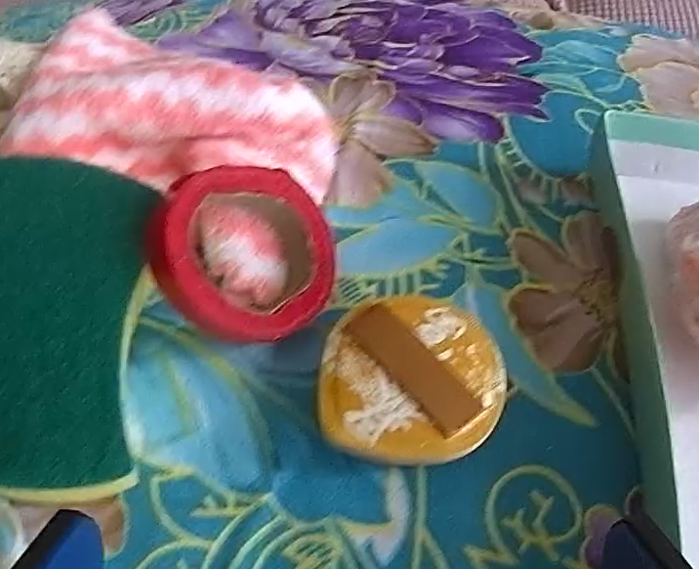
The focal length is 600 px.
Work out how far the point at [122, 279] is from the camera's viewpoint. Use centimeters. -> Approx. 15.7 centimeters.
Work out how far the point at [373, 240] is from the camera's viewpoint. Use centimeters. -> Approx. 20.8 centimeters.
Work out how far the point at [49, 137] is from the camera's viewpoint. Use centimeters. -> Approx. 18.5 centimeters.
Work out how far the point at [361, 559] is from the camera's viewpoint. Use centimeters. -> Approx. 14.3 centimeters.
